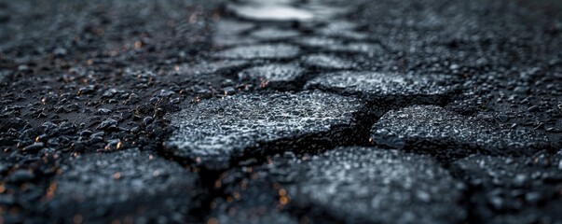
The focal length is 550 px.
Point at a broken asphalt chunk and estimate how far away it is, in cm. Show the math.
Pixel: (263, 125)
Opposite edges: (164, 144), (360, 108)
Size in the image = √((360 - 164)² + (144 - 108)²) = 199 px
True size ≈ 15.0 cm
Distance from the camera = focal length × true size / size in the image = 550 × 15.0 / 199 = 41.5 cm
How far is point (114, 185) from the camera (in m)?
0.340
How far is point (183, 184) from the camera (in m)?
0.345
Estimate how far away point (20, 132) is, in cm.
41.7
